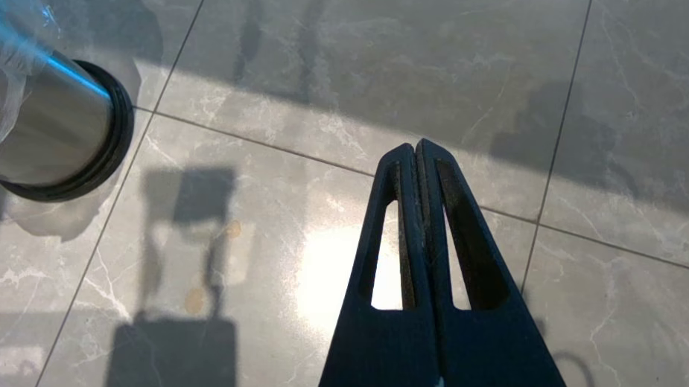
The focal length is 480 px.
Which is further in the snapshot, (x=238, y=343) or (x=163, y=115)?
(x=163, y=115)

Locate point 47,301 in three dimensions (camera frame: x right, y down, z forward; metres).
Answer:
(-0.418, 0.153, 0.707)

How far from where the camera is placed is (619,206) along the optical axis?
0.621 meters

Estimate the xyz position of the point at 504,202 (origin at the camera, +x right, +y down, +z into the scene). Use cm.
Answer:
(22.1, 1.3, 64.4)

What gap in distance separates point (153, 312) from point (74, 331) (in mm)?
116

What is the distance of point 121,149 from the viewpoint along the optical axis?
0.727 m

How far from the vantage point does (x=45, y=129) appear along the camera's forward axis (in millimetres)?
613

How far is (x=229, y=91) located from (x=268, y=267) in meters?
0.272

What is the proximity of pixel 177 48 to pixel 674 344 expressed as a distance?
81.8 centimetres

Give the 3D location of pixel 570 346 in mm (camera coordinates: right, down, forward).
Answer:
(291, 196, 597)

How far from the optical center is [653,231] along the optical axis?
61.0 cm

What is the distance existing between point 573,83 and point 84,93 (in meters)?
0.681

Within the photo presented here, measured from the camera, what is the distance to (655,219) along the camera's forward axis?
24.10 inches

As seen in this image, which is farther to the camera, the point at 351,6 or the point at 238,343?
the point at 351,6

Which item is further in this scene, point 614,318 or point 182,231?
point 182,231

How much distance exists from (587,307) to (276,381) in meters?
0.417

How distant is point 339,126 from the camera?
700 millimetres

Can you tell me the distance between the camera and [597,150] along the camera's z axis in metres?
0.640

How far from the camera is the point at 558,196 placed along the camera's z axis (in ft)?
2.083

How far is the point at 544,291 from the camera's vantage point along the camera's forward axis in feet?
2.012

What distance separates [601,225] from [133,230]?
653 mm
